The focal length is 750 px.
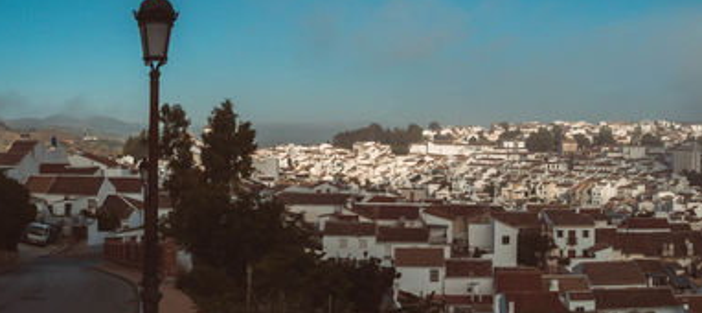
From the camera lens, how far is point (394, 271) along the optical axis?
30.8 meters

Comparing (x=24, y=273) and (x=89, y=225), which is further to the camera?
(x=89, y=225)

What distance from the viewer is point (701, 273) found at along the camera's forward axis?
41.2 m

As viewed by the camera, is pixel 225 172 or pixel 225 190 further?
pixel 225 172

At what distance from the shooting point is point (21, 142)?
164ft

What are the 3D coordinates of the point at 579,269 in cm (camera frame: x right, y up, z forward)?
(1097, -543, 3494)

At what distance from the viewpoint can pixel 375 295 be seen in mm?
26091

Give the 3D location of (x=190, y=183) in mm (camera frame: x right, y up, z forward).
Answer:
(-4558, -774, 21933)

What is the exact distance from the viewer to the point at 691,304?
2906 centimetres

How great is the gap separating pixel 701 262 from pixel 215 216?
3753 cm

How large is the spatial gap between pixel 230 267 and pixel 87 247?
17.7m

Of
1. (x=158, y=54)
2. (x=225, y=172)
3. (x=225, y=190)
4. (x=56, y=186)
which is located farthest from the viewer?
(x=56, y=186)

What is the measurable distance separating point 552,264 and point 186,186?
76.9ft

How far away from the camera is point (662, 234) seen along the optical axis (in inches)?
1744

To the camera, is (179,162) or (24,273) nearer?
(24,273)

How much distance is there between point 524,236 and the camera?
39.7 meters

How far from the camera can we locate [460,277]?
103 feet

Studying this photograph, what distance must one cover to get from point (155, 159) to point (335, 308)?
7214mm

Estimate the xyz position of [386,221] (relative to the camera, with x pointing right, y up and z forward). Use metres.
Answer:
(2.07, -3.75, 42.85)

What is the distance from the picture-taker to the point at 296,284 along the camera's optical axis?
11142mm

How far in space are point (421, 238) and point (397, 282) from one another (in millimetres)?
5748

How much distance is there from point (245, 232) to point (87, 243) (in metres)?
19.2

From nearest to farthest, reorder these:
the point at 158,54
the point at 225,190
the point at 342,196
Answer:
the point at 158,54 < the point at 225,190 < the point at 342,196
